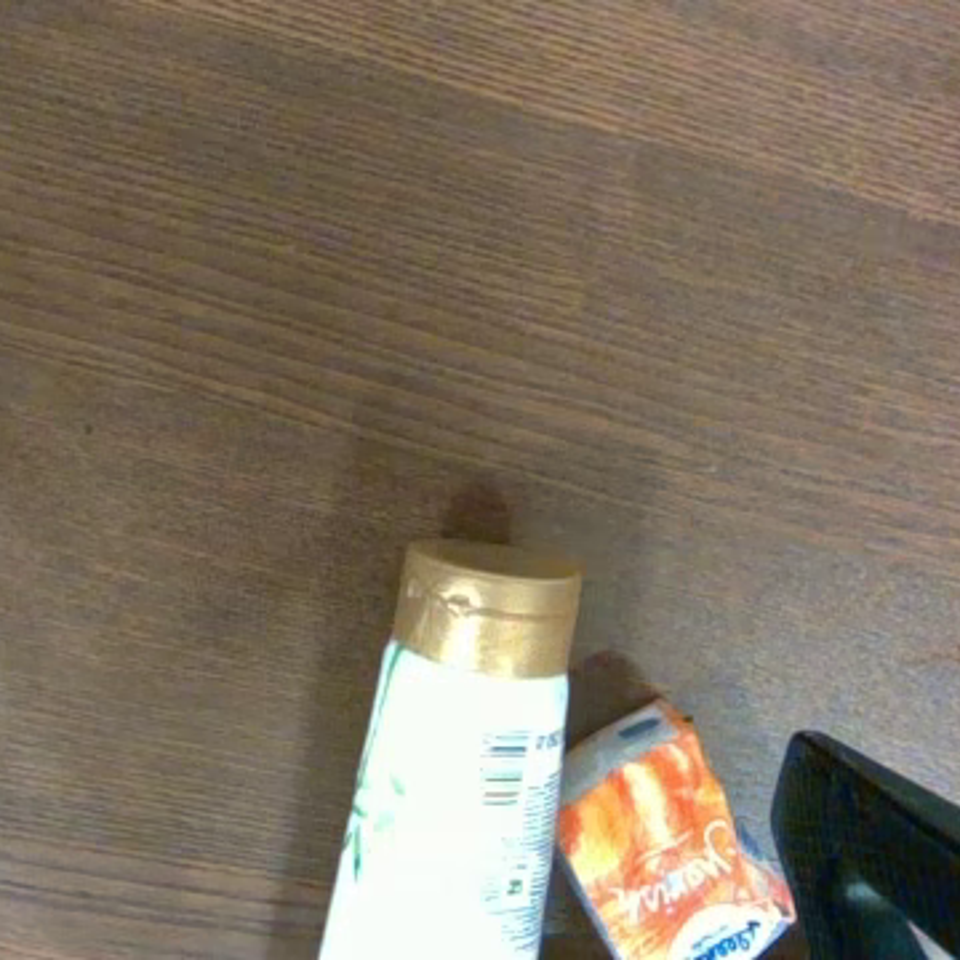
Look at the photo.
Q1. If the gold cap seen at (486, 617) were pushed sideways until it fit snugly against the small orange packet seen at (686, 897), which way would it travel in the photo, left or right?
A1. right

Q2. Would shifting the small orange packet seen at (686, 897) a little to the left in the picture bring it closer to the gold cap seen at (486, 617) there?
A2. yes

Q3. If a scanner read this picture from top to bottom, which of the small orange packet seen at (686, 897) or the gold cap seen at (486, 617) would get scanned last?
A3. the small orange packet

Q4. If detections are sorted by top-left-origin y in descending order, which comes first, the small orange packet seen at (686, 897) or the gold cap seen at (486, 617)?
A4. the small orange packet

